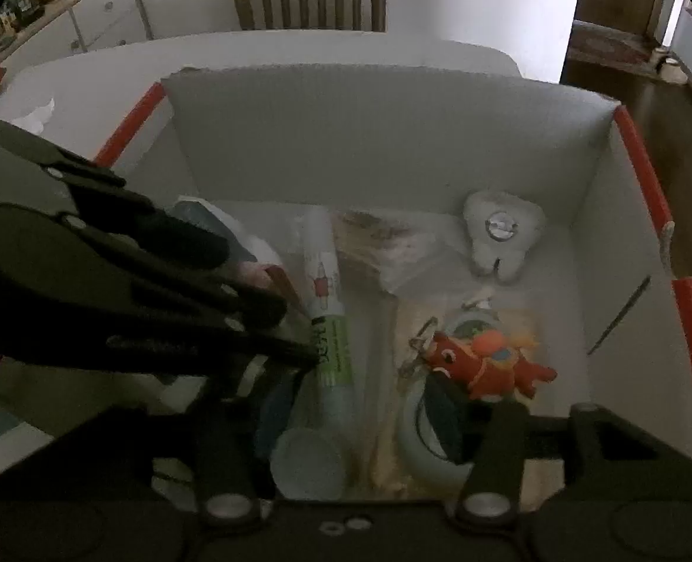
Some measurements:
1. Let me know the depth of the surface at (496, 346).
Estimated at 17.6 centimetres.
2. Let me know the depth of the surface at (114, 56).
Estimated at 53.1 centimetres.
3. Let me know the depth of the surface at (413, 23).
Estimated at 107.3 centimetres.
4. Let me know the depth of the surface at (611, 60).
Estimated at 189.2 centimetres.
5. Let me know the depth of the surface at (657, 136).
Estimated at 152.9 centimetres.
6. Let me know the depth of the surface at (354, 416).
Estimated at 20.9 centimetres.
